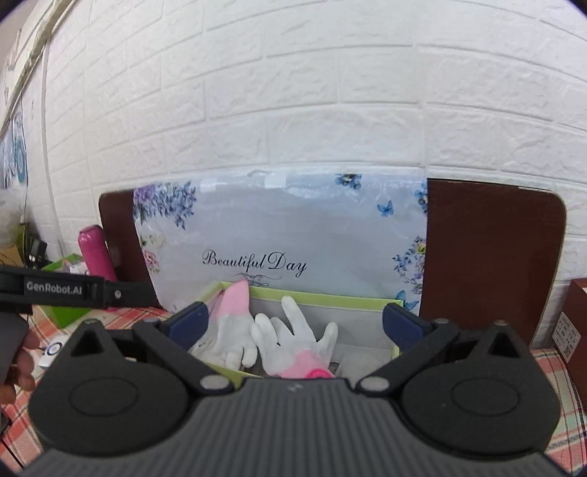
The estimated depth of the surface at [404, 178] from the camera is 291 mm.
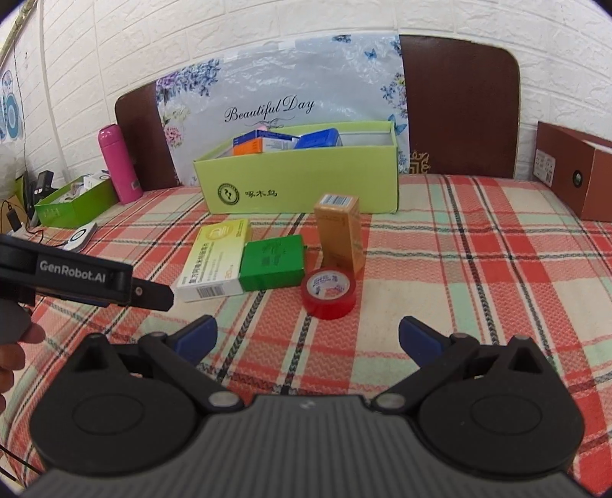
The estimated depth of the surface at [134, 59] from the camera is 450 mm.
